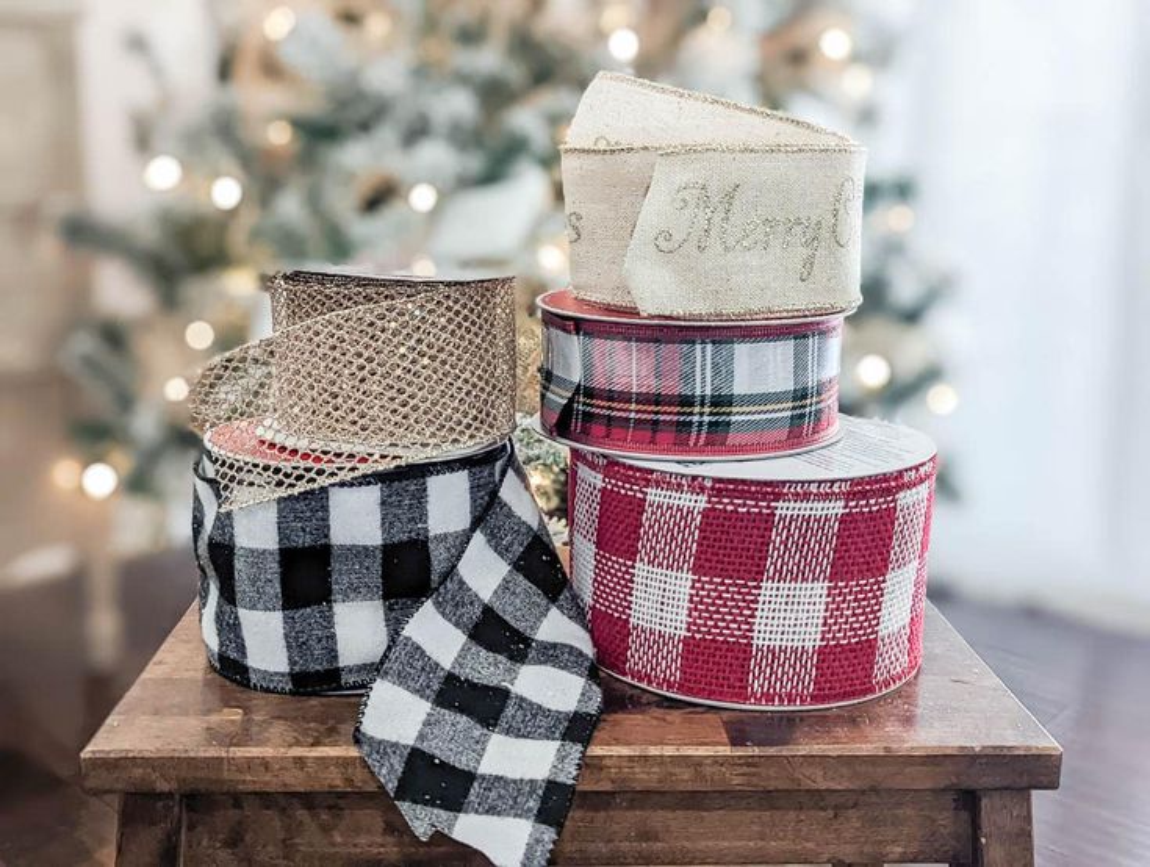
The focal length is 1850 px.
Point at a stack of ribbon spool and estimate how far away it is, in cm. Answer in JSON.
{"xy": [728, 412], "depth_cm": 55.1}
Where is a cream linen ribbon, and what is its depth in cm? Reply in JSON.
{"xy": [709, 204], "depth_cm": 52.6}
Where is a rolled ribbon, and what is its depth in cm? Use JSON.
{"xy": [759, 570], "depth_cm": 53.3}
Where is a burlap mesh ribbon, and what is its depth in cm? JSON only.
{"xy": [357, 381], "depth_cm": 54.3}
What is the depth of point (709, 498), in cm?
53.2
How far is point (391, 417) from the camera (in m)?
0.544
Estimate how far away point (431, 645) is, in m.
0.542
